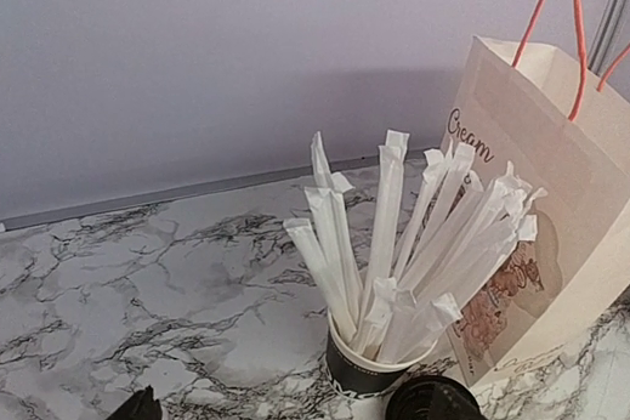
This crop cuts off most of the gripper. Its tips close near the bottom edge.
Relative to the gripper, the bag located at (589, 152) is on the right.
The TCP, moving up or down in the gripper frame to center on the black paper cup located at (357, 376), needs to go 160 mm down.
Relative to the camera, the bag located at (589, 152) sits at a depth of 210 mm.
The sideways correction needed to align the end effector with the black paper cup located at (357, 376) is 50 mm to the right.
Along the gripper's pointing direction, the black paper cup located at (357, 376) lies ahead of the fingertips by 149 mm.
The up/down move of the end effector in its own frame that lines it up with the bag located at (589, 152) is 27 mm up.
